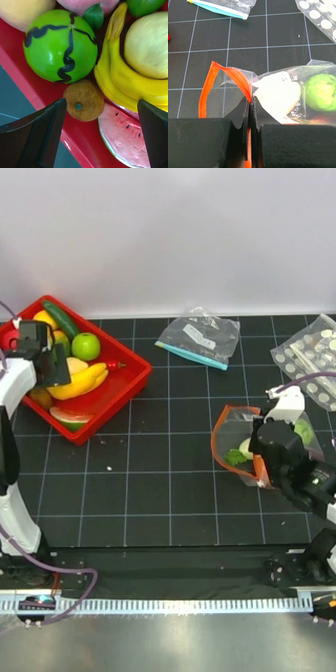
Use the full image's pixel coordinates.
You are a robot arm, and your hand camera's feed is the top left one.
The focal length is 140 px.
Operator: how far from the watermelon slice located at (123, 140) are the gripper tips right now
Robot: Approximately 8.8 cm.
